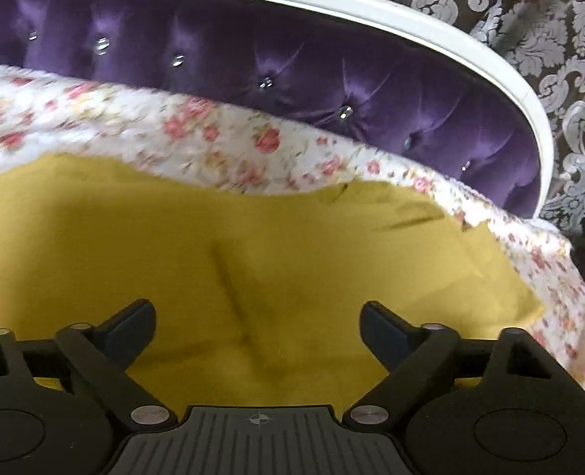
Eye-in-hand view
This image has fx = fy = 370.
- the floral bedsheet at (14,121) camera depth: 244 millimeters
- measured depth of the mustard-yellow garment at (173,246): 213 millimeters
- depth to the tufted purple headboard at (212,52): 353 millimeters
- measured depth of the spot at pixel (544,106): 459 millimeters
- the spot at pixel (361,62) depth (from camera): 370 millimeters
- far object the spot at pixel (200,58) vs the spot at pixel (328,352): The spot at pixel (200,58)
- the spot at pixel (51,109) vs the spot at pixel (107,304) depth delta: 98 millimeters
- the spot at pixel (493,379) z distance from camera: 69 millimeters
